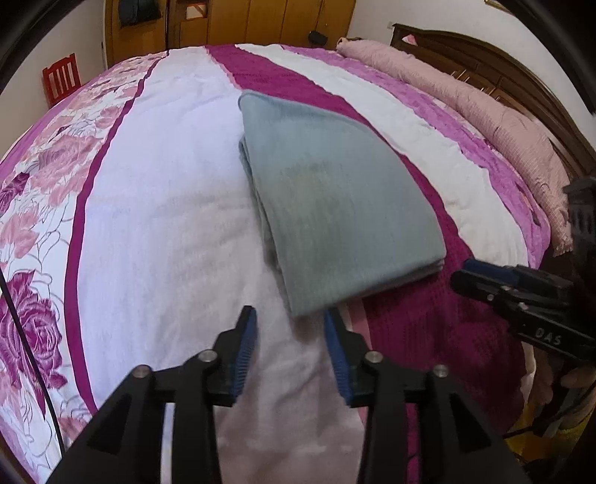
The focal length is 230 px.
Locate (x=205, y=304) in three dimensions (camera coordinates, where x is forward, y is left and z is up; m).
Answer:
(0.134, 0.052, -0.032)

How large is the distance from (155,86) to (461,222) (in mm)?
585

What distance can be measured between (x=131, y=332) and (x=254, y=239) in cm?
10.7

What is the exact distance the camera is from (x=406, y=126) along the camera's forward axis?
354 millimetres

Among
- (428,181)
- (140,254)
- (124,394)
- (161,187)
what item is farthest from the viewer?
(428,181)

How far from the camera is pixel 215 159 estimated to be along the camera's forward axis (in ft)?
0.647

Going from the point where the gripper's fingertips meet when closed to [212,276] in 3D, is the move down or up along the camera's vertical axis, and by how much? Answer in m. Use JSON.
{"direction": "up", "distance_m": 0.020}

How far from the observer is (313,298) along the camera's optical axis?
120 millimetres

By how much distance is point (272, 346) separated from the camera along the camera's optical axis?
5.16 inches

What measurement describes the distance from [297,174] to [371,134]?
13.0 centimetres

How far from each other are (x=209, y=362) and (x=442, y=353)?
18.1 centimetres

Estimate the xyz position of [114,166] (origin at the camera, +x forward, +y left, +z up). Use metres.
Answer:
(0.175, 0.182, 0.092)

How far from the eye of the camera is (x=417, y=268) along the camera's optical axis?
0.472ft

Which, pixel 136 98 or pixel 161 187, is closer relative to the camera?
pixel 161 187

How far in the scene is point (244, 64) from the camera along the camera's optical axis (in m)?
0.468

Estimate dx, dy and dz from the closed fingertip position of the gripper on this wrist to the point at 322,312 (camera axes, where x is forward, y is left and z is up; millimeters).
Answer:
(14, -23, -4)

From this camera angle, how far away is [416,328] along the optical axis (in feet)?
0.500

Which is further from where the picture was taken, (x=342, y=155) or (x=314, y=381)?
(x=342, y=155)

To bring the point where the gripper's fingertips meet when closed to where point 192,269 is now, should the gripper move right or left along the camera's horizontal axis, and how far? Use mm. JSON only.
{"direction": "left", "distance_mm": 64}

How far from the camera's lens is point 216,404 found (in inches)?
2.63

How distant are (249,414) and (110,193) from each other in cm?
21.2

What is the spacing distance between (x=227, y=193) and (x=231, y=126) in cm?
12.0

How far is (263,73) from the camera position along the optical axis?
41.3cm

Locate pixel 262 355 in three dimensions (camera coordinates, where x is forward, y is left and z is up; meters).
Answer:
(0.128, 0.015, -0.061)

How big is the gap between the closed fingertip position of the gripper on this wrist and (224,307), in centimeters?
4.0

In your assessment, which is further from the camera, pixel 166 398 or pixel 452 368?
pixel 452 368

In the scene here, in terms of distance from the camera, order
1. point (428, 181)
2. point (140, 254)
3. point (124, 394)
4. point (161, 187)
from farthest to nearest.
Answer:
point (428, 181) > point (161, 187) > point (140, 254) > point (124, 394)
